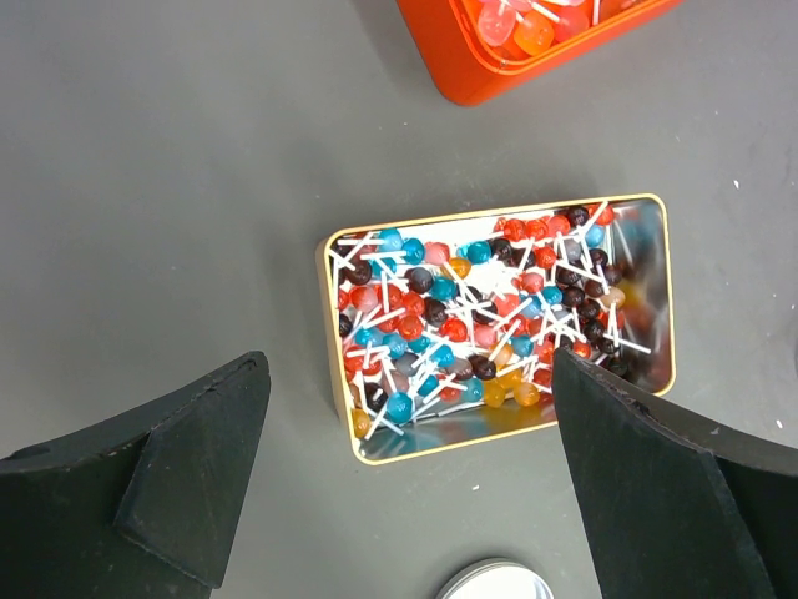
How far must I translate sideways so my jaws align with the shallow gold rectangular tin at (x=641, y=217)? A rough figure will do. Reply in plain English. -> The off-center distance of the shallow gold rectangular tin from the gripper centerline is 14 cm to the right.
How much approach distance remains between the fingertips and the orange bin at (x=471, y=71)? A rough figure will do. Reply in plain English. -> The orange bin lies ahead of the gripper tips, along the gripper axis, by 16 cm.
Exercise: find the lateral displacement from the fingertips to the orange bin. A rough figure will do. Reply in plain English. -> Seen from the wrist camera, the orange bin is offset from the fingertips by 3 cm to the right.
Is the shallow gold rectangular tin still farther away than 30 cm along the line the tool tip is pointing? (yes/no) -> no
